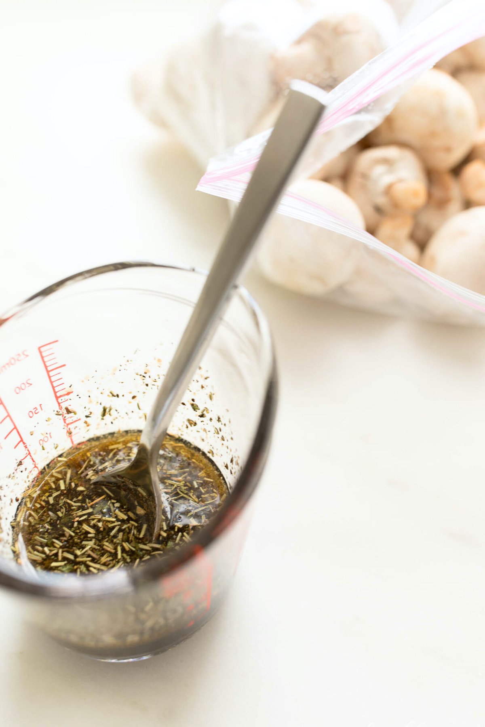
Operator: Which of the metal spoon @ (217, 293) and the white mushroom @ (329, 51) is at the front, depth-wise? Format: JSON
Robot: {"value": "metal spoon"}
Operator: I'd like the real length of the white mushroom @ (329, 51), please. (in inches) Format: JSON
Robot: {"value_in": 2.0}
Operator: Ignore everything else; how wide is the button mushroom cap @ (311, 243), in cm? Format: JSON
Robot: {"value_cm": 4.7}
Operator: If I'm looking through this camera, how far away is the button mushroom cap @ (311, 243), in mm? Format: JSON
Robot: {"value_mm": 442}
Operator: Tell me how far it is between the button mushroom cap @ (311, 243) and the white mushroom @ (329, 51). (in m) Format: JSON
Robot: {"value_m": 0.093}
